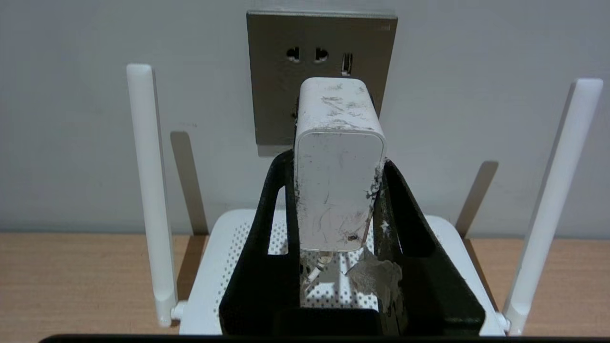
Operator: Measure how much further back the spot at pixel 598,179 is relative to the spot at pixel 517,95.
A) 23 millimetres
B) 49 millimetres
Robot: B)
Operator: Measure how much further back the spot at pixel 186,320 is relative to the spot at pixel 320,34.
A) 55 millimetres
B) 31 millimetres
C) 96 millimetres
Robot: B)
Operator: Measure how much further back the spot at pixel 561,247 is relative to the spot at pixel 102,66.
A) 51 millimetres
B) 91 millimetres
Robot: B)
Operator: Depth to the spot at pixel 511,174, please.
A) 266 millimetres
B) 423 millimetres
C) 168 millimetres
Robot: A)
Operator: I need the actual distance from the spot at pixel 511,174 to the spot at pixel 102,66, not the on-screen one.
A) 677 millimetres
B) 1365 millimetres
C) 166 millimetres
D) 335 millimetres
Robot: D)
